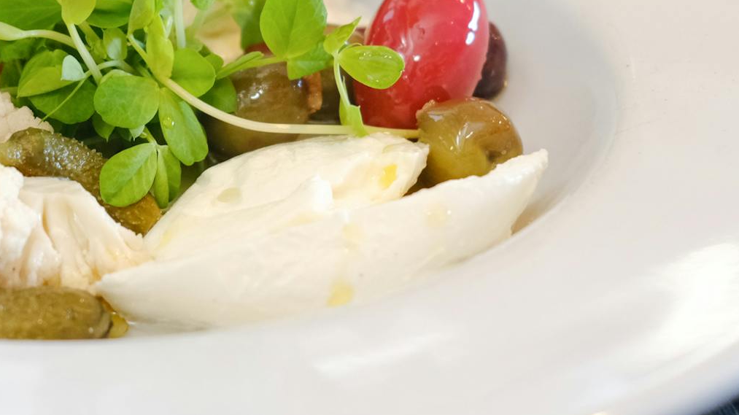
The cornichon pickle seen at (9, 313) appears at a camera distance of 271 mm.
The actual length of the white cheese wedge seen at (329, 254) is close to 70 mm.
